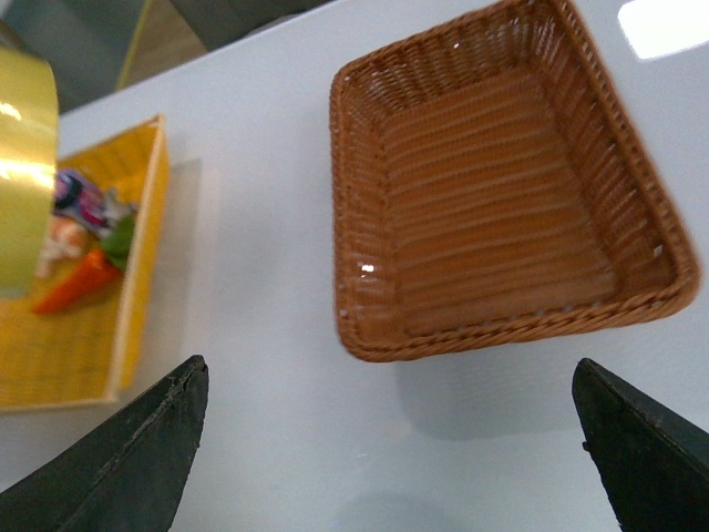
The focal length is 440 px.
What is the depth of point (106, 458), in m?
0.066
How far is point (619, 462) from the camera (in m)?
0.083
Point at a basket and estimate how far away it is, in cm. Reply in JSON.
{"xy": [505, 215], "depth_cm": 40.3}
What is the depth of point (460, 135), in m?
0.465
